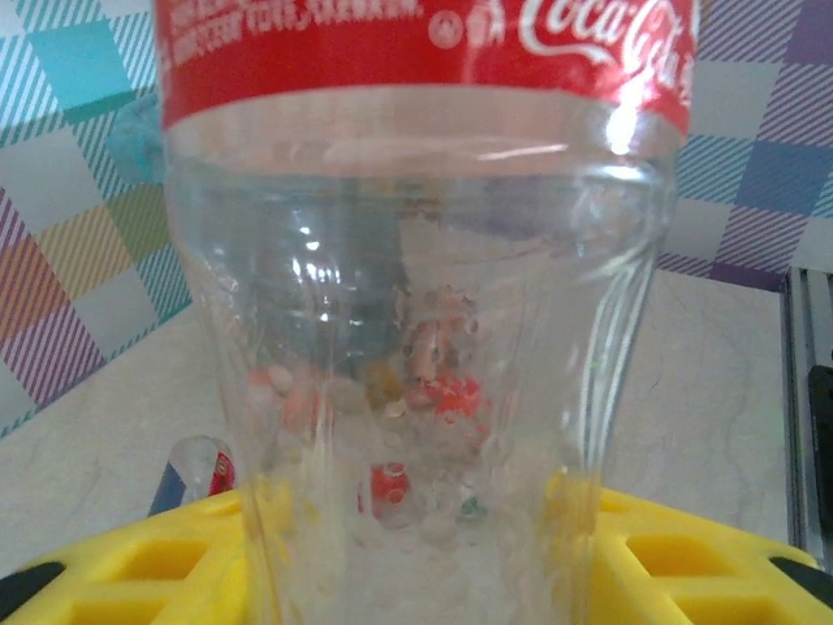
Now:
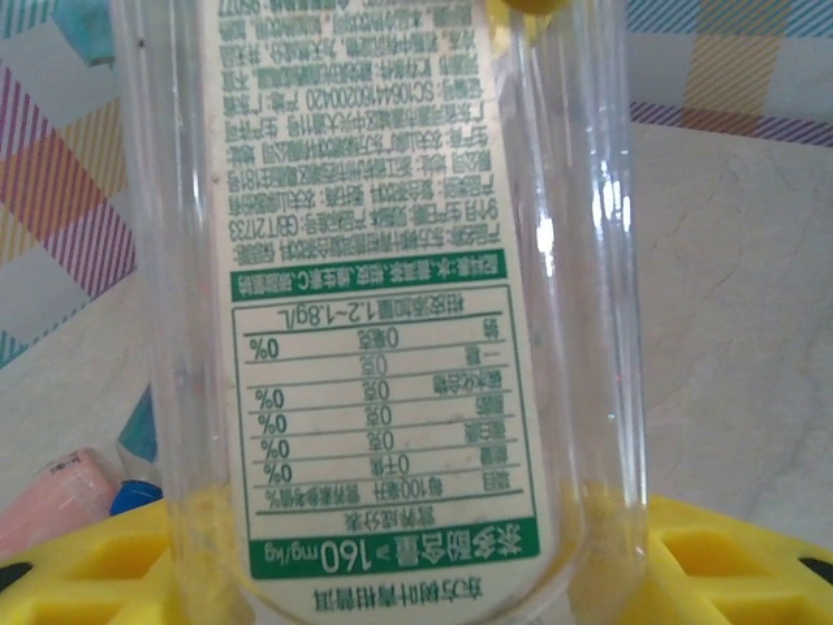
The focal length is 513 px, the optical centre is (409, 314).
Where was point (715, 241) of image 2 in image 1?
[642, 352]
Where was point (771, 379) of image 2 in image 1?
[707, 465]
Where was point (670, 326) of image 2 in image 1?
[624, 423]
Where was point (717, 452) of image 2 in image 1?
hidden
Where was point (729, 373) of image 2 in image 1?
[676, 461]
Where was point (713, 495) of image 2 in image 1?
hidden
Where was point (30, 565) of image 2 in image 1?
on the gripper
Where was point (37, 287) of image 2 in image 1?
out of view
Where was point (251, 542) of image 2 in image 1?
moved
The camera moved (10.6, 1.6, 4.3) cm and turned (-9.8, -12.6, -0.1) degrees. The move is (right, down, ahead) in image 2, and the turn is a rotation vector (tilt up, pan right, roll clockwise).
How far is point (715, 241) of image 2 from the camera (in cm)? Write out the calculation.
Same point in image 1: (642, 352)
Lens distortion: small
Without the rotation = (642, 352) rotated by (9.8, 12.6, 0.1) degrees = (797, 263)
Disparity in x = 797 − 715 = 82 px
Pixels from centre = 797 − 409 = 388 px
Depth = (focal length × move right − pixels from centre × move ahead) / disparity = (513 × 10.6 − 388 × 4.3) / 82 = (5437.8 − 1668.4) / 82 = 3769.4 / 82 = 46.0 cm
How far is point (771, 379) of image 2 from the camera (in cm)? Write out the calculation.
Same point in image 1: (707, 465)
Lens distortion: small
Without the rotation = (707, 465) rotated by (9.8, 12.6, 0.1) degrees = (866, 391)
Disparity in x = 866 − 771 = 95 px
Pixels from centre = 866 − 409 = 457 px
Depth = (focal length × move right − pixels from centre × move ahead) / disparity = (513 × 10.6 − 457 × 4.3) / 95 = (5437.8 − 1965.1) / 95 = 3472.7 / 95 = 36.6 cm
